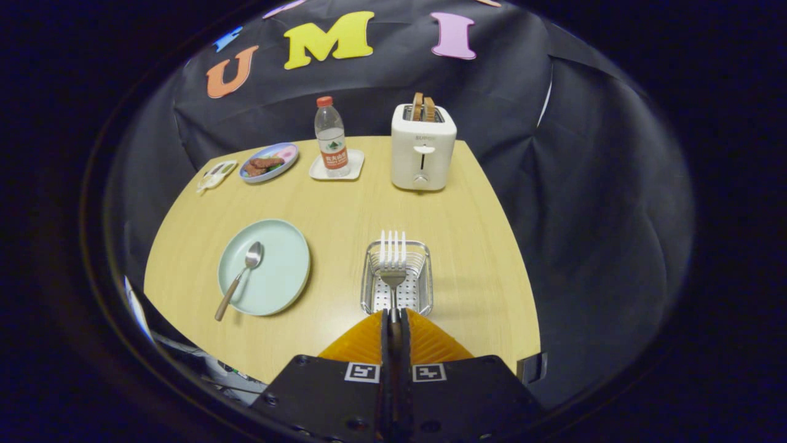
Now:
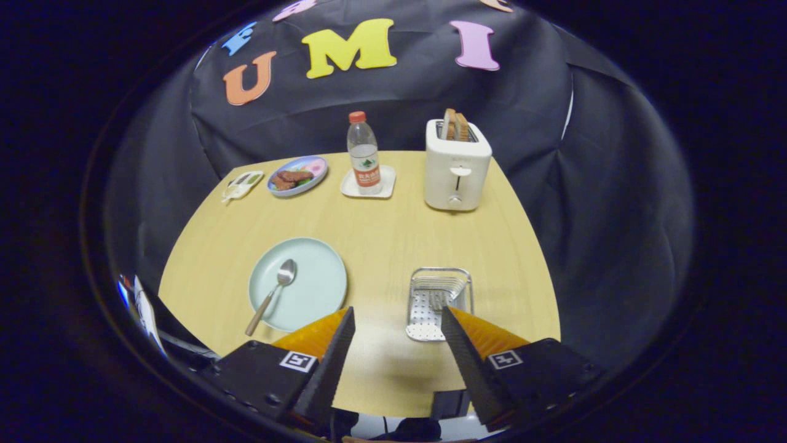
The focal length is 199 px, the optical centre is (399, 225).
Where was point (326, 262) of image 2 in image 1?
[291, 243]
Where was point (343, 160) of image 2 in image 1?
[313, 146]
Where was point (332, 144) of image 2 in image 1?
[306, 133]
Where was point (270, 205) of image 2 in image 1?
[241, 191]
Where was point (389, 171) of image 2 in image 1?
[357, 154]
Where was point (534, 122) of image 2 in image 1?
[509, 109]
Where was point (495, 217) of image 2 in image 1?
[463, 197]
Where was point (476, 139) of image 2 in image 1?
[442, 119]
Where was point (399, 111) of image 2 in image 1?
[372, 98]
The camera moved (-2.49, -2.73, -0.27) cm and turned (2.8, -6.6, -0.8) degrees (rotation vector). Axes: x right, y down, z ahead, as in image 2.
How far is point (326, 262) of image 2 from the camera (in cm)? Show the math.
Match in image 1: (291, 243)
Lens distortion: too large to triangulate
Depth ≈ 35.0 cm
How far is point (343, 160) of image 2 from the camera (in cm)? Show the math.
Match in image 1: (313, 146)
Lens distortion: too large to triangulate
Depth ≈ 62.9 cm
